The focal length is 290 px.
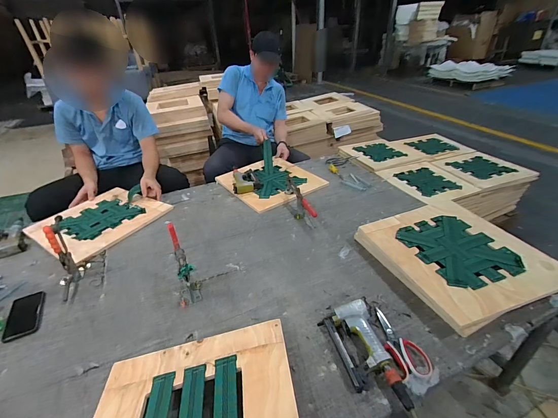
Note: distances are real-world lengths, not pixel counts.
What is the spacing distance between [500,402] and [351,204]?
0.877 m

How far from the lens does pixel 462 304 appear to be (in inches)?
27.54

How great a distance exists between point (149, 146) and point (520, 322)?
1642 millimetres

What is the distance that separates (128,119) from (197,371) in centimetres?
133.9

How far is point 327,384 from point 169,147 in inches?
77.98

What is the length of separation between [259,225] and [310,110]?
1.994 meters

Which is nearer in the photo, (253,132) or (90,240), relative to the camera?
(90,240)

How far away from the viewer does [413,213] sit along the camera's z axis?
3.493 ft

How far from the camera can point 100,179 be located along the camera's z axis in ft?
5.040

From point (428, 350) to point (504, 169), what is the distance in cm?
158.6

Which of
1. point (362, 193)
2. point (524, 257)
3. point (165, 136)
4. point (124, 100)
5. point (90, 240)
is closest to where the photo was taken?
point (524, 257)

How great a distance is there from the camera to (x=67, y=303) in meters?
0.855

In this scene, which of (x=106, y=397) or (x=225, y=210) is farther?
(x=225, y=210)

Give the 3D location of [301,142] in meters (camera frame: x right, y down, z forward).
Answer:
(0.195, -0.589, 2.548)

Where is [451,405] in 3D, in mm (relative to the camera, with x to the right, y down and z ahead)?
(611, 693, 1021)

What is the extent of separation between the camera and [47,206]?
1308mm

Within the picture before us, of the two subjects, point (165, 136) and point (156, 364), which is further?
point (165, 136)

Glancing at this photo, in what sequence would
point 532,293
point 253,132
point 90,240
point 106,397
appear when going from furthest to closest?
point 253,132, point 90,240, point 532,293, point 106,397

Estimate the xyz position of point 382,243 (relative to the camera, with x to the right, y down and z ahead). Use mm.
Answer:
(327, 108, 909)

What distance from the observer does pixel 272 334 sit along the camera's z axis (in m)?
0.675

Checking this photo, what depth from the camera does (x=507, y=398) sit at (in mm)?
1026

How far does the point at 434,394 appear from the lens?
1.045 meters

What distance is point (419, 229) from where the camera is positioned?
3.161 feet
